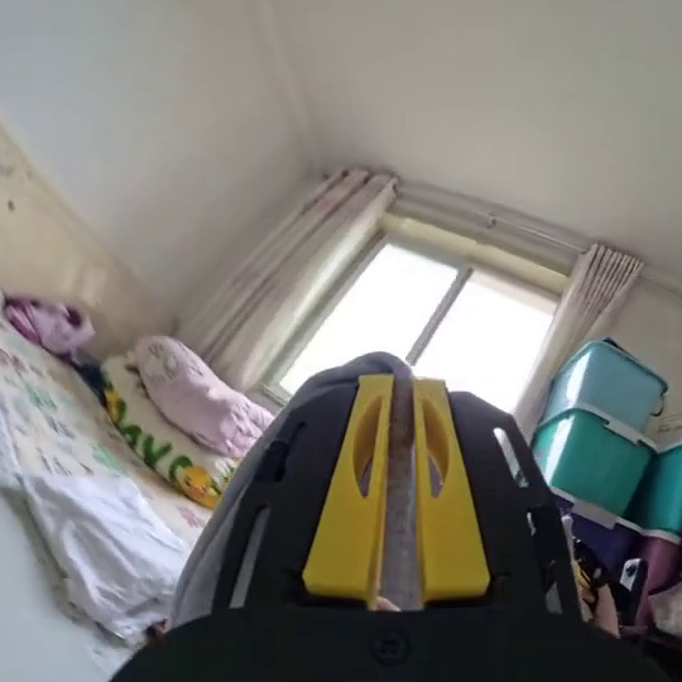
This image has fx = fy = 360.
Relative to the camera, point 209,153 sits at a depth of 277.1cm.
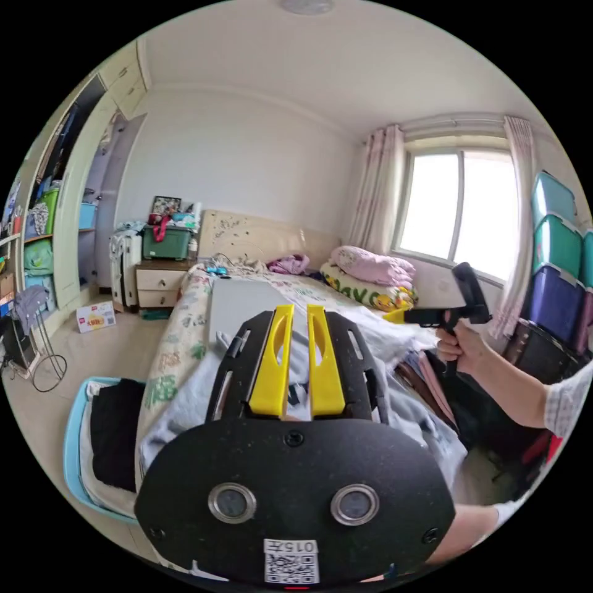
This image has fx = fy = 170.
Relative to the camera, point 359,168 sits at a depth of 261.3cm.
